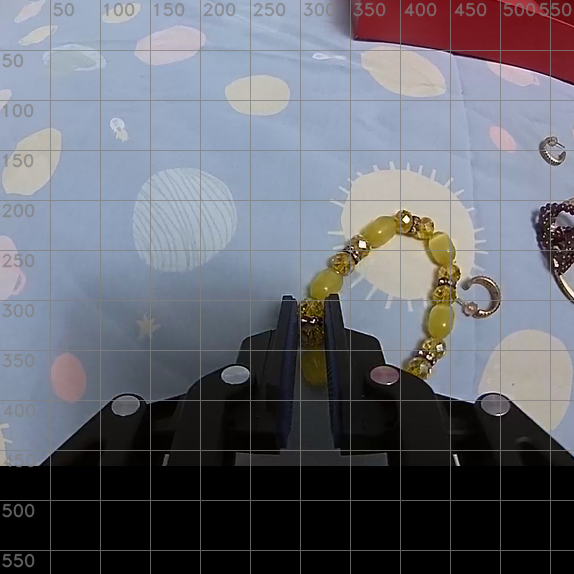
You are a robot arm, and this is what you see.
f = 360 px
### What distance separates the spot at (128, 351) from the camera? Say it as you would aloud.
twelve centimetres

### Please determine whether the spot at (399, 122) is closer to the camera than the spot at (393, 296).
no

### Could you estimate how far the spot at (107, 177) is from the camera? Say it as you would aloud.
fifteen centimetres

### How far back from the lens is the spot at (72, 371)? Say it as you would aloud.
eleven centimetres

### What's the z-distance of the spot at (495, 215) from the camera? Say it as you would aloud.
fifteen centimetres

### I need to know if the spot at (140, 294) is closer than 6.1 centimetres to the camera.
no

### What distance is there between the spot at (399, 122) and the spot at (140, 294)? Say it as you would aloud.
fourteen centimetres

